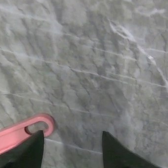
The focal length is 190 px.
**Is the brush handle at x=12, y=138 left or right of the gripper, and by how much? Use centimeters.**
I'd say 5.7 cm left.

